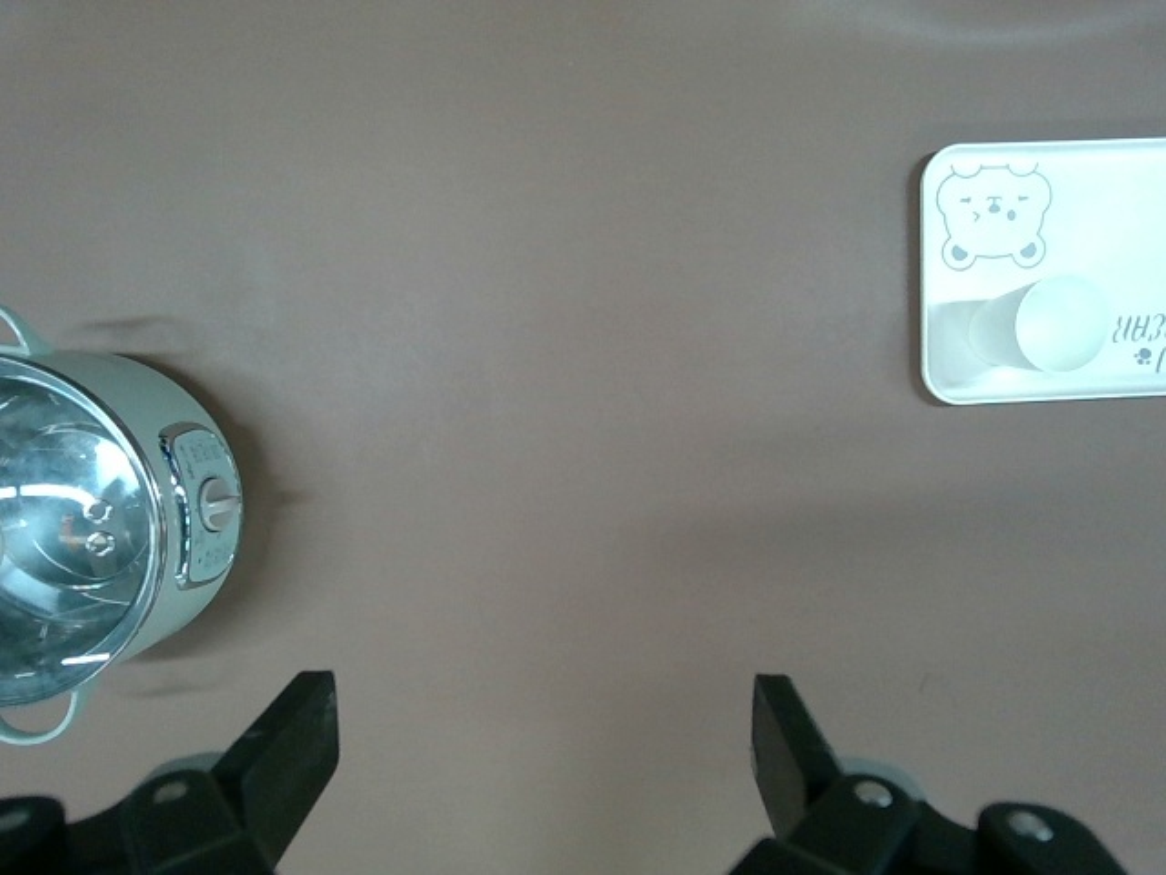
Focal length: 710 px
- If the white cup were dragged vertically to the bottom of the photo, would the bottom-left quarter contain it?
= no
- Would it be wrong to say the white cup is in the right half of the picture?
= no
